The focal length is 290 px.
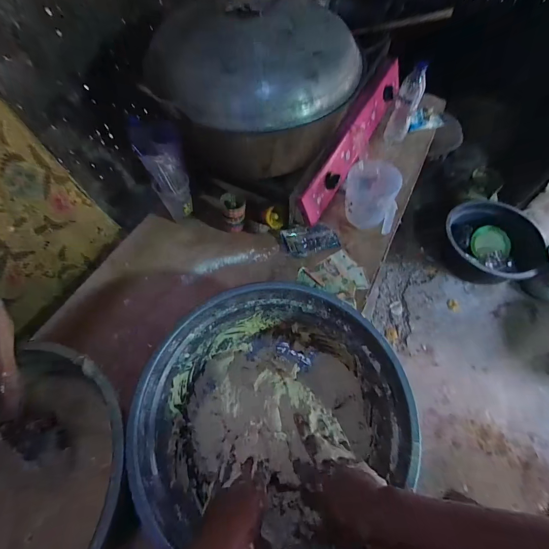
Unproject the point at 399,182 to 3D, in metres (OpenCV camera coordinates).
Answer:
(0.303, -0.223, 0.699)

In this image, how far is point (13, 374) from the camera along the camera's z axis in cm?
45.5

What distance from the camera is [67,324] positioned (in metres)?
0.652

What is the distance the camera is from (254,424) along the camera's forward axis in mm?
455

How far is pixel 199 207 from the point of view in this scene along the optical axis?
881 mm

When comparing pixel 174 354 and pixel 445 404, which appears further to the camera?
pixel 445 404

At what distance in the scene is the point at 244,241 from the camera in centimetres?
77.9

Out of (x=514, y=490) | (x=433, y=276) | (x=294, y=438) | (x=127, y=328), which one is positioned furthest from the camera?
(x=433, y=276)

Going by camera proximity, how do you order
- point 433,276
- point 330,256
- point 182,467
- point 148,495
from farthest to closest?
point 433,276
point 330,256
point 182,467
point 148,495

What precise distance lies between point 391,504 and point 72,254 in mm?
812

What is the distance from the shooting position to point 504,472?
4.286 ft

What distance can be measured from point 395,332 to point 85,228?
1529mm

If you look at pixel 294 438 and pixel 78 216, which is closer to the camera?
pixel 294 438

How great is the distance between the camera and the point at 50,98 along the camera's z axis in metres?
0.657

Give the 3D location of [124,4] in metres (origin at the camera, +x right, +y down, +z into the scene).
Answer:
(-0.386, -0.693, 0.742)

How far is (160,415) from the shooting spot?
0.467 meters

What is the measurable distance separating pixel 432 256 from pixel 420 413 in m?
0.896

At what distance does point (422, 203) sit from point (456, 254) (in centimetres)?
37.1

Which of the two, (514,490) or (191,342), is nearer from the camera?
(191,342)

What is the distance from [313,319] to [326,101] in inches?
16.06

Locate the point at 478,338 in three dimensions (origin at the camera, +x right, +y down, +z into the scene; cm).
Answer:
(112.0, 35.2, 158.3)

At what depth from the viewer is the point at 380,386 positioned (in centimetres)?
49.0

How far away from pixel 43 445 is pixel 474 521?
0.596m
